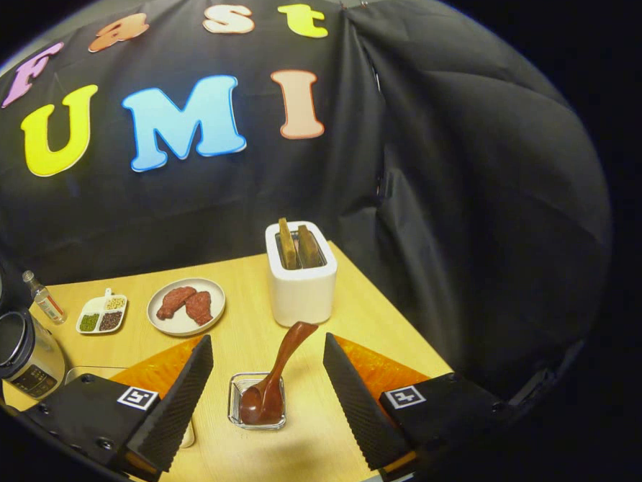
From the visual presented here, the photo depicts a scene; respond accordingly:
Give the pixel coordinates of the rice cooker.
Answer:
(21,349)

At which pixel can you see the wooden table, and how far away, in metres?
(353, 296), 0.551 metres

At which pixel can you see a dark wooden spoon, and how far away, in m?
(273, 375), 0.242 m

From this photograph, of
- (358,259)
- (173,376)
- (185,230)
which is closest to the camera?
(173,376)

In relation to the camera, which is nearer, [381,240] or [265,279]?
[265,279]

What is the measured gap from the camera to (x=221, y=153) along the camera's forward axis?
599 mm

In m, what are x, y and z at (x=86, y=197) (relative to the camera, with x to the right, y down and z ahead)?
(-0.690, -0.162, 0.403)

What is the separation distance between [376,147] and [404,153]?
118 millimetres

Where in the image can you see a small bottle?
(44, 296)

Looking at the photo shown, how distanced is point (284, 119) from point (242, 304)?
0.654 m

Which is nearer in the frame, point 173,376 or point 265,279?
point 173,376

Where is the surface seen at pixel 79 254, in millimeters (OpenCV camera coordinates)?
(-793, 51, 444)

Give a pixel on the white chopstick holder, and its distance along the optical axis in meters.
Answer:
(301, 273), 0.386 meters

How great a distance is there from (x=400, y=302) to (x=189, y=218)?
0.879 metres

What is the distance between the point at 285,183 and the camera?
0.755 m

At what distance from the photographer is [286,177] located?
74.8cm

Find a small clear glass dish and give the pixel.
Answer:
(237,418)

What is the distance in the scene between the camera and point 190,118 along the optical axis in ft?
1.635

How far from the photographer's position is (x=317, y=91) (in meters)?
0.672

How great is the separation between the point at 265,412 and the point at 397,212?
839mm

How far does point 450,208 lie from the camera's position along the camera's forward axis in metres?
0.702

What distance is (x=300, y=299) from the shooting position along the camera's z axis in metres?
0.401

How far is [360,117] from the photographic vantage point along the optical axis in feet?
2.551
